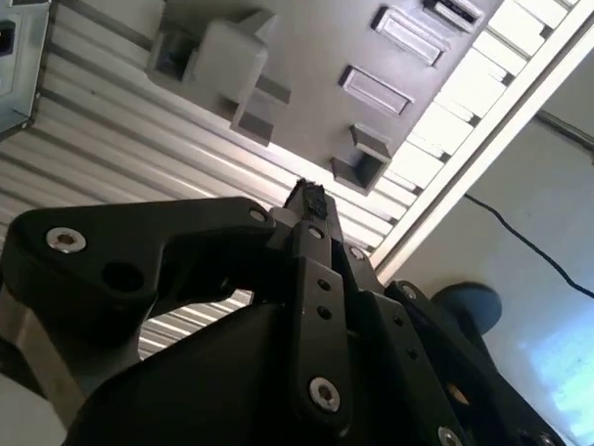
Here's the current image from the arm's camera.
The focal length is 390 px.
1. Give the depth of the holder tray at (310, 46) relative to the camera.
29.5 centimeters.
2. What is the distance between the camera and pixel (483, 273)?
146.6 centimeters.
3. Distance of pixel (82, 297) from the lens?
6.4 centimeters.
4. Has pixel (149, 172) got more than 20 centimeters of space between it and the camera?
Yes.
